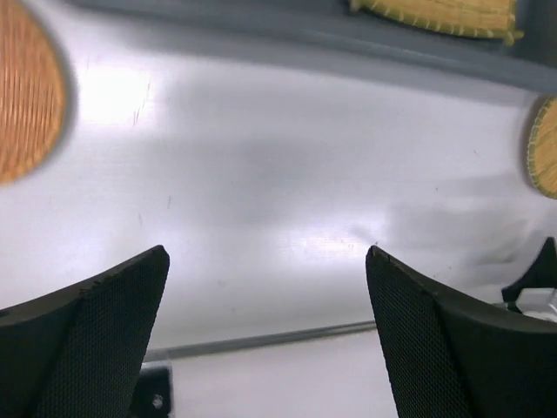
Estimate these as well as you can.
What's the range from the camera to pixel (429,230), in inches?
18.8
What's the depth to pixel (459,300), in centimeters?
8.7
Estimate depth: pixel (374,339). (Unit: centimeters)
49.9
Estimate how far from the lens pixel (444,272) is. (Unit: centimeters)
50.8
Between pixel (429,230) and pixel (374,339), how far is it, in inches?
7.0
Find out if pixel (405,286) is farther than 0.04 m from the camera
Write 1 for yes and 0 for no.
1
